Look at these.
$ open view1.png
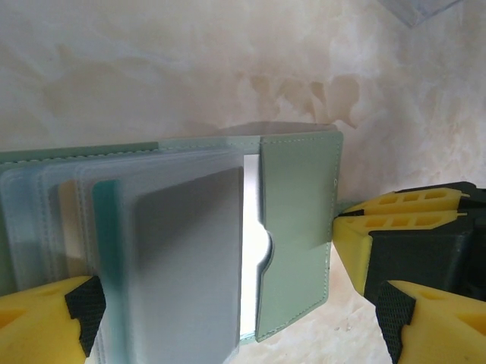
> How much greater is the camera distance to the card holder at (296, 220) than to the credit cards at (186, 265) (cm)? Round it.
approximately 4 centimetres
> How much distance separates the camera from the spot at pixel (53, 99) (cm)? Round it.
approximately 9 centimetres
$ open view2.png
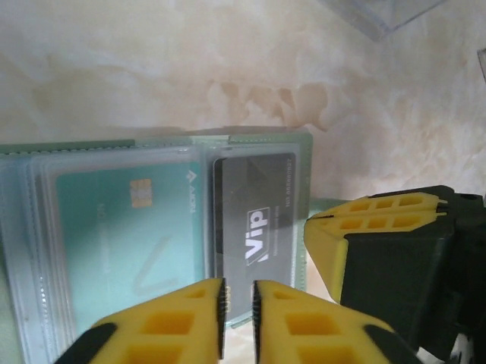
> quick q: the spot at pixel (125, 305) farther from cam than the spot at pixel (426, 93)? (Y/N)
N
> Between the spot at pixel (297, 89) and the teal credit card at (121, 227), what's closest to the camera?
the teal credit card at (121, 227)
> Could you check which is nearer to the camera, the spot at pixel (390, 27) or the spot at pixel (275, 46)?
the spot at pixel (275, 46)
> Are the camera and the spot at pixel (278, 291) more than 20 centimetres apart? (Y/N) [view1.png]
N
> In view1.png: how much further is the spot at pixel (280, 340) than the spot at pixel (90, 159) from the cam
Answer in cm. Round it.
approximately 8 centimetres
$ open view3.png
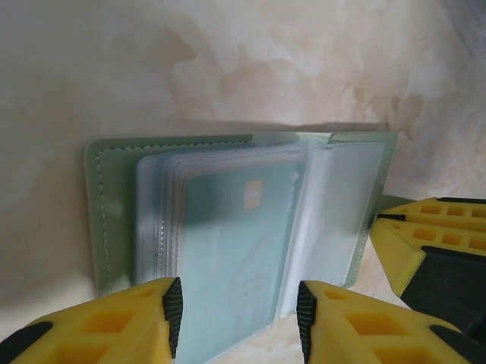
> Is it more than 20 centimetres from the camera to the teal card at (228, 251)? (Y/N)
N
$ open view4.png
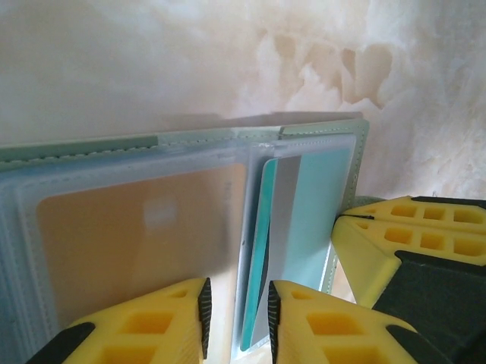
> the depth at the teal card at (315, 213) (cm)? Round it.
approximately 13 centimetres
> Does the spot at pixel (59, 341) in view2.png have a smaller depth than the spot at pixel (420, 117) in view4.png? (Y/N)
Y
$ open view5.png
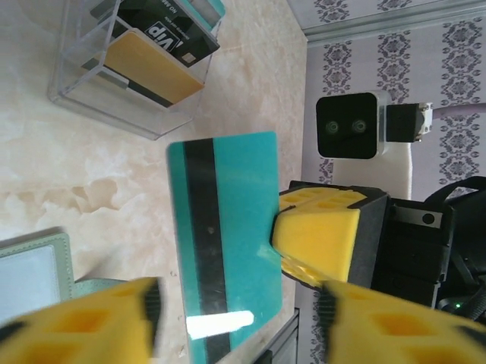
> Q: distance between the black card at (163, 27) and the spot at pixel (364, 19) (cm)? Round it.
approximately 69 centimetres
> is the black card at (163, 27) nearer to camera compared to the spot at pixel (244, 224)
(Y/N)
N
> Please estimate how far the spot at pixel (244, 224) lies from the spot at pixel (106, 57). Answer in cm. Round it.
approximately 16 centimetres
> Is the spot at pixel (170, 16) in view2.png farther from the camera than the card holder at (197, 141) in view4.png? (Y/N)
Y
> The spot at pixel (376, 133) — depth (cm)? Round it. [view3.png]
approximately 16 centimetres
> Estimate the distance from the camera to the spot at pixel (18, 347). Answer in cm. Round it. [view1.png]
approximately 6 centimetres
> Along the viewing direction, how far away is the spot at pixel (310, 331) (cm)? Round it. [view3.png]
approximately 8 centimetres
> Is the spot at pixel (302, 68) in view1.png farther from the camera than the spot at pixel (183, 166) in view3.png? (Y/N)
Y
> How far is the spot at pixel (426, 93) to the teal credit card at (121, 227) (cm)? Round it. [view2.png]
approximately 26 centimetres
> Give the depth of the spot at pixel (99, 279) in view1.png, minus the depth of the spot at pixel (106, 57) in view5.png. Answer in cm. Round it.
-11 centimetres
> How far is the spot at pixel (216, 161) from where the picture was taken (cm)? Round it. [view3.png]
approximately 10 centimetres
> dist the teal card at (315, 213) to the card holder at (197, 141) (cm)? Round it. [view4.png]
approximately 7 centimetres
